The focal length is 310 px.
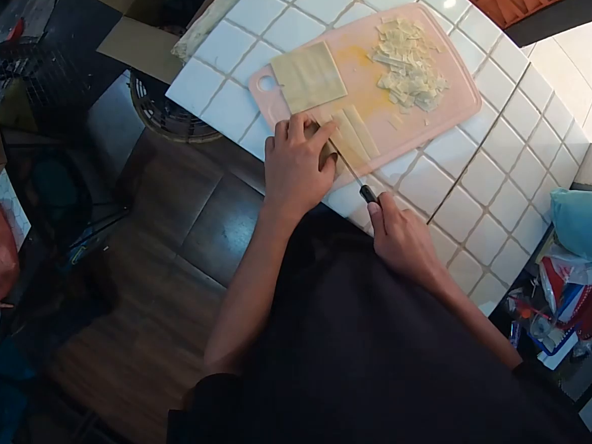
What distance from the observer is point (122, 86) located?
134.1cm

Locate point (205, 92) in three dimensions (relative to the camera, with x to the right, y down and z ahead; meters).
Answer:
(-0.154, -0.214, 0.470)

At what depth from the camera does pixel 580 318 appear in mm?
633

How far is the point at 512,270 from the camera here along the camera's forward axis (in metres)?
0.508

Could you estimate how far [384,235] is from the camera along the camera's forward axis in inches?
16.00

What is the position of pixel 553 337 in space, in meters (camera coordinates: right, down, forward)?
(0.773, 0.349, 0.650)

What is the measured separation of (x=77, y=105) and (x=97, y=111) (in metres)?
0.213

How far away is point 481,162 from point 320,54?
336 millimetres

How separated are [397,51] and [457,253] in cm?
37.0

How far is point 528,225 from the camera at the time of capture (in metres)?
0.495

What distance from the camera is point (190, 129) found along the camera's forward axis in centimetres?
96.4

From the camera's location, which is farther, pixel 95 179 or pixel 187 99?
pixel 95 179

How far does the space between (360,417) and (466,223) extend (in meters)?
0.373

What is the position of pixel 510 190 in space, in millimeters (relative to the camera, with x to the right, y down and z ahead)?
(403, -63, 482)

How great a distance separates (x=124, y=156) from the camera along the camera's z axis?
1439 millimetres

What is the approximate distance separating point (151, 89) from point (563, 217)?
121.3 cm

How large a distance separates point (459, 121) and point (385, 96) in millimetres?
139

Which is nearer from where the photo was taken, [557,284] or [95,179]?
[557,284]

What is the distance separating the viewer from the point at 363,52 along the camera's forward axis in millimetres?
444

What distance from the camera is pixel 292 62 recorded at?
0.453m
